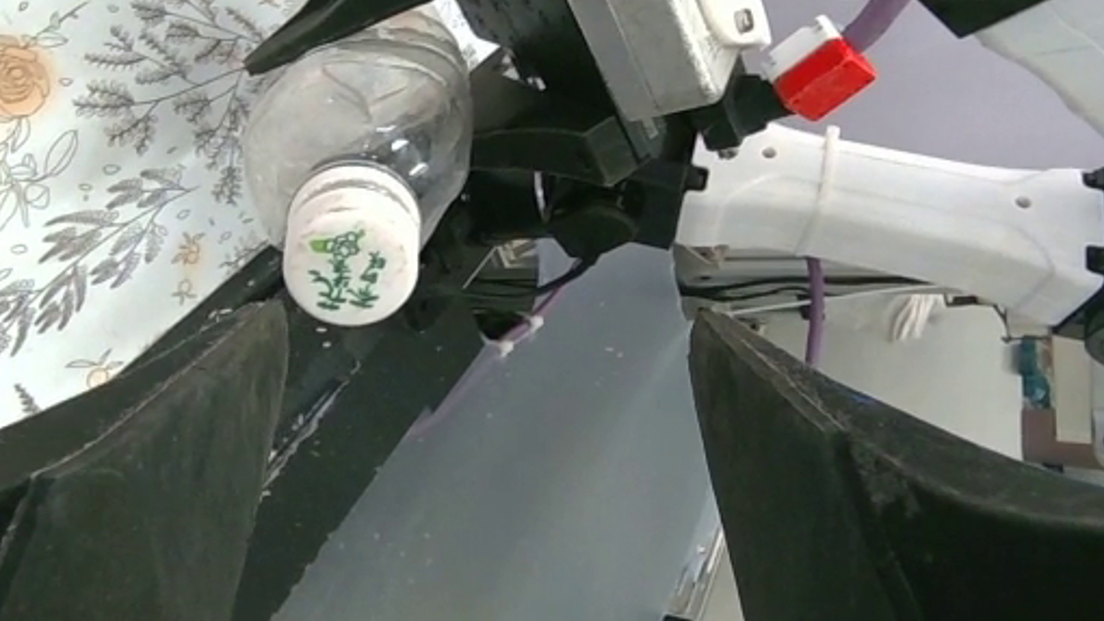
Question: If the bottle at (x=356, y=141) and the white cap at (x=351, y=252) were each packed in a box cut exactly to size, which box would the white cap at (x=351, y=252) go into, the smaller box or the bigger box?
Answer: the smaller box

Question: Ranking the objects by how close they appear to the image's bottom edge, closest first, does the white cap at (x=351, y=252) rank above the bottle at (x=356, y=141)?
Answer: yes

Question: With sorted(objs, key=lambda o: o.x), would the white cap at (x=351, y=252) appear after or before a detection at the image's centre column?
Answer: before

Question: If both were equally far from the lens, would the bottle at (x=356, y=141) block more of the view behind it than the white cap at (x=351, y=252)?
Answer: yes

